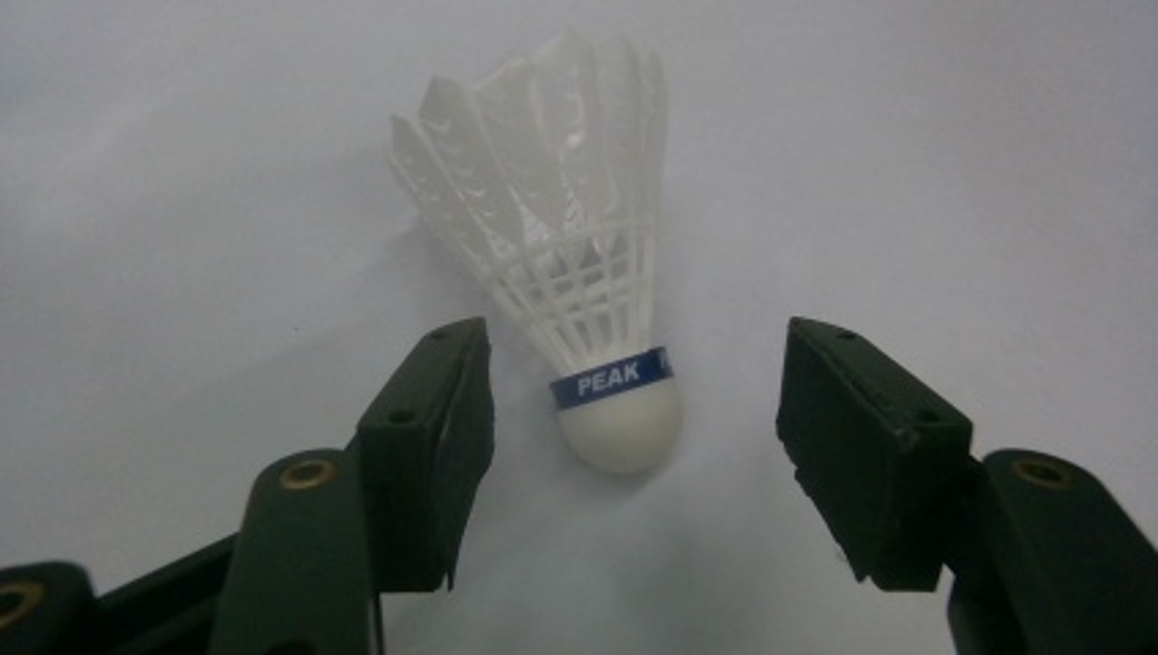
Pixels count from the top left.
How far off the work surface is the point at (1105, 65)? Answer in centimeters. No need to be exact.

0 cm

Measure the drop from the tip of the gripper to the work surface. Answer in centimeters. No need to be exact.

3 cm

